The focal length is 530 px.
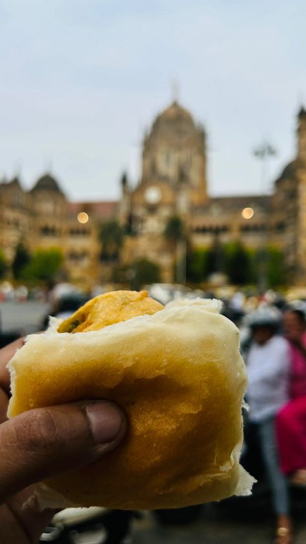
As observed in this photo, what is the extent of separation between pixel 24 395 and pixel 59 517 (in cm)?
281

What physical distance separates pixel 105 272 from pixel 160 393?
74014 mm

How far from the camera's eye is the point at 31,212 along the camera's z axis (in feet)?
259

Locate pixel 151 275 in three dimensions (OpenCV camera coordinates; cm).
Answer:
(-19, 42, 6228)

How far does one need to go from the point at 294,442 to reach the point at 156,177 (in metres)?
71.9

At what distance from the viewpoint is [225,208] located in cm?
7681

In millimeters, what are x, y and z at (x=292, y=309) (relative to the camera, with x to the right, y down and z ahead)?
(1331, 360, 5012)

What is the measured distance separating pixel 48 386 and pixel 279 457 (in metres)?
3.50

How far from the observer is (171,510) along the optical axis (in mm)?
4816

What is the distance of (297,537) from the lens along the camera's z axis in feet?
14.9

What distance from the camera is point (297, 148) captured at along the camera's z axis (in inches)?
2398

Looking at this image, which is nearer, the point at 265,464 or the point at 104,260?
the point at 265,464

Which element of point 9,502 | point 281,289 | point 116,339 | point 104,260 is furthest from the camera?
point 104,260

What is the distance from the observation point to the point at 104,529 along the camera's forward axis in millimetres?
4219

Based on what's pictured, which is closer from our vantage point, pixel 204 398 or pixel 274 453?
pixel 204 398

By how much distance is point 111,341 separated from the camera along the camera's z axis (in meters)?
1.44

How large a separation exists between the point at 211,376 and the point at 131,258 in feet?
227

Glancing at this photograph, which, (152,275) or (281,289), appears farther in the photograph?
(152,275)

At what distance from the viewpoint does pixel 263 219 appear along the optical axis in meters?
71.6

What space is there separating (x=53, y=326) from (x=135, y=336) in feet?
1.44

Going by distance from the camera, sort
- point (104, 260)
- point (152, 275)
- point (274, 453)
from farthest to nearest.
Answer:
1. point (104, 260)
2. point (152, 275)
3. point (274, 453)

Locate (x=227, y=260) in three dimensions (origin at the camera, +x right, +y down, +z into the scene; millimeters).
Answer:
(9104, -1379, 64250)

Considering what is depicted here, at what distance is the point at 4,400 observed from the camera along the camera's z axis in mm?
1868
